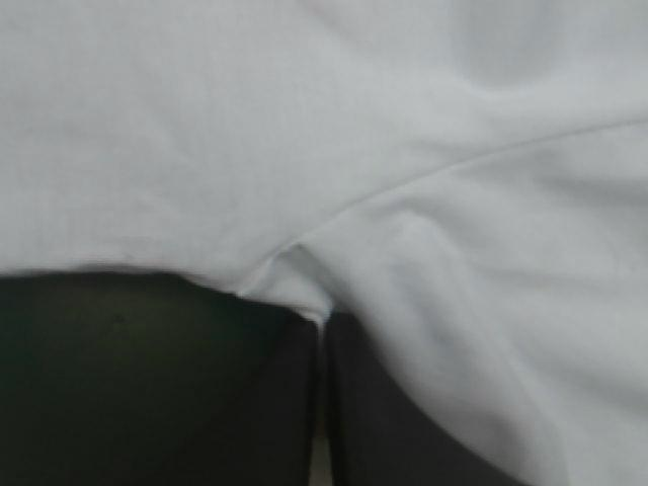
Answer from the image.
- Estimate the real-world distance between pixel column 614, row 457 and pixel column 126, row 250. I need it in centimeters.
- 13.0 centimeters
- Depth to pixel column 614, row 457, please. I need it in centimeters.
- 13.0 centimeters
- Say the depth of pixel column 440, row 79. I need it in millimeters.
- 93 millimeters
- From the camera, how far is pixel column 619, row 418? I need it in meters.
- 0.126 meters
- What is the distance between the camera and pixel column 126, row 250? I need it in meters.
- 0.095 meters
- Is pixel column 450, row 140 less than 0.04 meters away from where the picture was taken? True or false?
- False
